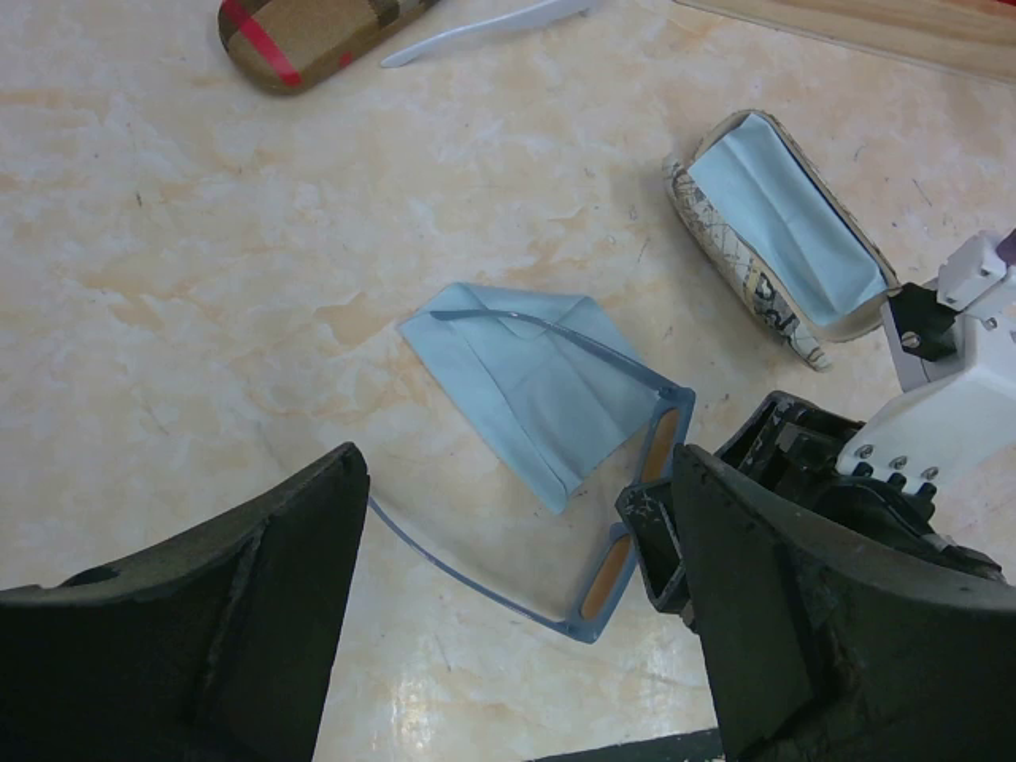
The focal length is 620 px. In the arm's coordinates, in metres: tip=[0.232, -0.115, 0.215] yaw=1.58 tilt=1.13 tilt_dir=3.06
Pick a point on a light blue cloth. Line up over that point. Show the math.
Light blue cloth: pixel (551, 408)
Where the gripper would land: (455, 506)
Gap right in the image: about 0.055 m
Gap up in the image: about 0.057 m
Image right, in the arm's axes = (cos(yaw), sin(yaw)) = (cos(1.58), sin(1.58)) = (-0.009, 1.000)
Image up, in the arm's axes = (-sin(yaw), cos(yaw)) = (-1.000, -0.009)
Move = gap right * image right + gap up * image up = 0.055 * (-0.009, 1.000) + 0.057 * (-1.000, -0.009) = (-0.057, 0.054) m
Target = tip + move = (0.232, -0.115) + (-0.057, 0.054) = (0.175, -0.061) m
Distance to move = sqrt((-0.057)^2 + 0.054^2) = 0.079 m
Lined up to begin with (within 0.02 m)? 0.079 >= 0.02, so no
